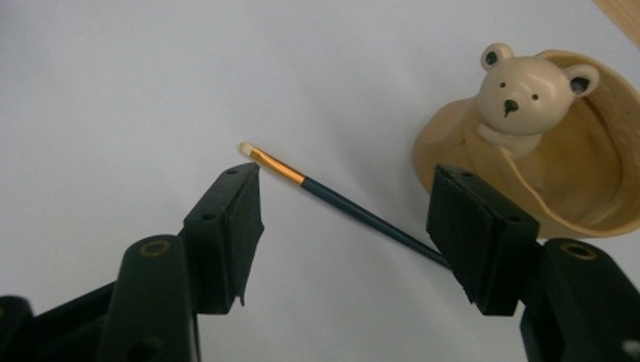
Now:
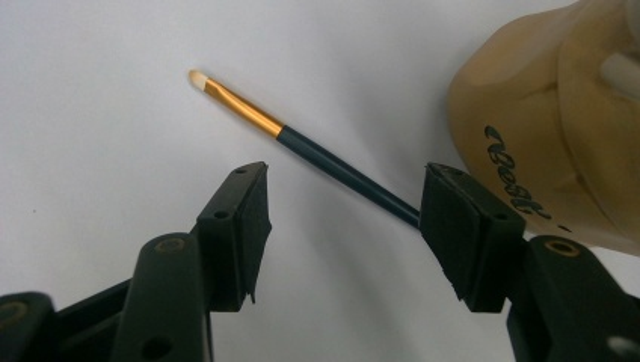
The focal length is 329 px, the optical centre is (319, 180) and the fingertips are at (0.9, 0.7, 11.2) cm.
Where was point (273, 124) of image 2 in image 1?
[298, 176]
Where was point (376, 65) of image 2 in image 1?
[364, 134]
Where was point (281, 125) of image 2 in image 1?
[303, 177]
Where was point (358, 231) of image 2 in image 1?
[363, 251]
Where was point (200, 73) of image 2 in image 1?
[247, 144]
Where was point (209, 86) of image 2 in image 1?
[253, 153]
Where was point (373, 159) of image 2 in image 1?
[368, 197]
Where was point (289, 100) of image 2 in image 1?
[308, 159]
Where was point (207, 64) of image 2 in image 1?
[252, 138]
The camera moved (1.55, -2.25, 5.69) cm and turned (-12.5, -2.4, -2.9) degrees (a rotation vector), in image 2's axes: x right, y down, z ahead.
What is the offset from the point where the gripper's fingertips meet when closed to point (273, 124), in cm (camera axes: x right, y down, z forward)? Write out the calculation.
Same point in image 1: (298, 176)
Lens distortion: small
Without the rotation = (298, 176) rotated by (12.5, 2.4, 2.9) degrees = (314, 102)
Shift in x = 314 - 273 = 41 px
Pixels from centre = 314 - 319 = -5 px
Depth = (focal length * move right - pixels from centre * move ahead) / shift = (329 * 1.55 - (-5) * 5.69) / 41 = (509.95 - (-28.45)) / 41 = 538.4 / 41 = 13.1 cm
Right of the camera = (x - centre x) * depth / focal length = (273 - 319) * 13.1 / 329 = -1.8 cm
Down from the camera = (y - centre y) * depth / focal length = (124 - 180) * 13.1 / 329 = -2.2 cm
Offset = (right, down, depth) - fingertips = (-1.8, -2.2, 13.1) - (0.9, 0.7, 11.2) = (-2.7, -2.9, 1.9) cm
If I closed now, would that point be between the fingertips? no
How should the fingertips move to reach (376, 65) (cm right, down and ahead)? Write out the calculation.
Same point in image 1: (364, 134)
Lens distortion: small
Without the rotation = (364, 134) rotated by (12.5, 2.4, 2.9) degrees = (385, 60)
Shift in x = 385 - 376 = 9 px, too small to triangulate
Depth ≈ 13.7 cm
Right of the camera = (x - centre x) * depth / focal length = (376 - 319) * 13.7 / 329 = 2.4 cm
Down from the camera = (y - centre y) * depth / focal length = (65 - 180) * 13.7 / 329 = -4.8 cm
Offset = (right, down, depth) - fingertips = (2.4, -4.8, 13.7) - (0.9, 0.7, 11.2) = (1.5, -5.5, 2.5) cm
If I closed now, would that point be between the fingertips? no
